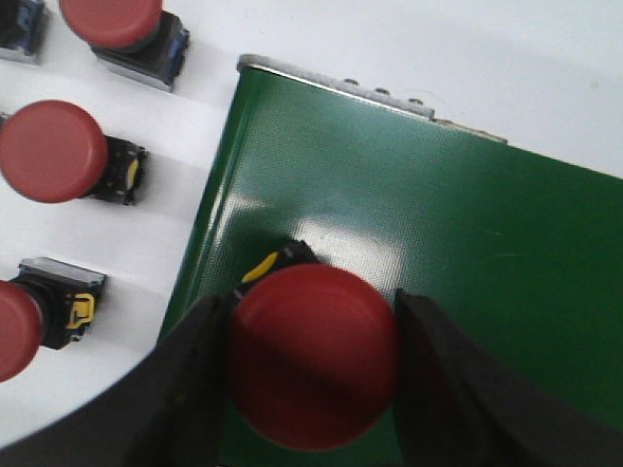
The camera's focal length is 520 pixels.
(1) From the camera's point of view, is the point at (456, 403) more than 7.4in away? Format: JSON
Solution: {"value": false}
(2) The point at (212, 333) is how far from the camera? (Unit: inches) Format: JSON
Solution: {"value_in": 4.1}
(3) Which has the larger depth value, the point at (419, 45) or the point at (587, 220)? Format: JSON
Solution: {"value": "point at (419, 45)"}
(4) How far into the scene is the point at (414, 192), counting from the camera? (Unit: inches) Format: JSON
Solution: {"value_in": 8.1}
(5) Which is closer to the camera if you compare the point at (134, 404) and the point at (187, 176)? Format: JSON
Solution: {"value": "point at (134, 404)"}
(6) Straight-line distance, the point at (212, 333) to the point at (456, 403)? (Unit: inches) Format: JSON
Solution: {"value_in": 1.9}
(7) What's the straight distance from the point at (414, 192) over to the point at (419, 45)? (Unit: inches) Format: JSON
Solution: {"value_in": 4.5}
